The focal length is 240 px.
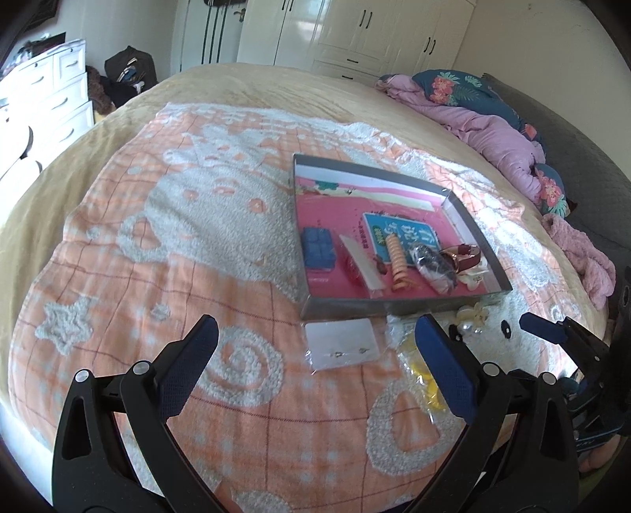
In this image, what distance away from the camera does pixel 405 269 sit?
256 millimetres

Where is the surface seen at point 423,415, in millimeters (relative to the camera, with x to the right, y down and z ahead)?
(98, 149, 168)

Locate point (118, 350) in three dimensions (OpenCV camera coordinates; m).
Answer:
(-0.161, 0.081, 0.137)

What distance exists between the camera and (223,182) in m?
0.305

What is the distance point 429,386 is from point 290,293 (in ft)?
0.525

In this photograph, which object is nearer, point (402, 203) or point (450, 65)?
point (402, 203)

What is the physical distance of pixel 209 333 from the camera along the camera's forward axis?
3.91 inches

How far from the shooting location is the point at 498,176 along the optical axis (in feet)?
2.748

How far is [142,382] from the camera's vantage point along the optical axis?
55 mm

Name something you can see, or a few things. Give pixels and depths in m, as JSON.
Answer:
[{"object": "white earring card", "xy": [342, 349], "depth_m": 0.187}]

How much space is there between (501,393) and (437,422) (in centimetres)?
17.3

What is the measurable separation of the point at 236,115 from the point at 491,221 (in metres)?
0.639

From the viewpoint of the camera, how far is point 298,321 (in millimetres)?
207

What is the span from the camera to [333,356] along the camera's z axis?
18.1 centimetres

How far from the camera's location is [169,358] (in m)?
0.071

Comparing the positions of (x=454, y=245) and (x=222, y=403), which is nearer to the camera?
(x=222, y=403)

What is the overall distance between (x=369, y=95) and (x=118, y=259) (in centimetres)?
139.9

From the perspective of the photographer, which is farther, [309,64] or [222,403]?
[309,64]
